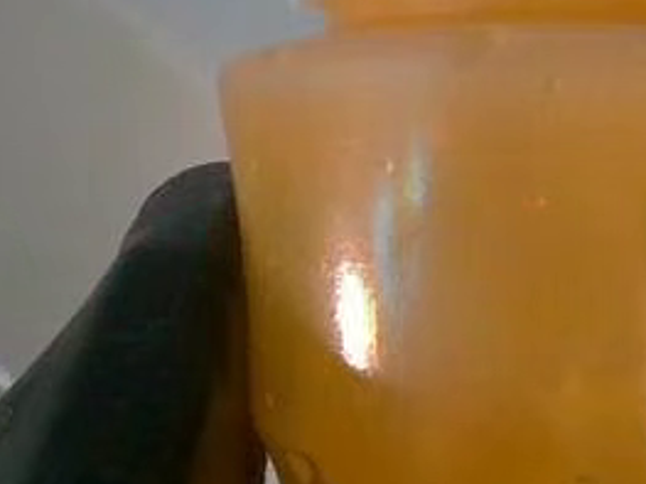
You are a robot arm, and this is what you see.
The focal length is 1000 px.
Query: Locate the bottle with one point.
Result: (514, 377)
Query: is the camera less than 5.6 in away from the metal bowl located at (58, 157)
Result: I can't answer that: there isn't a metal bowl in the photo.
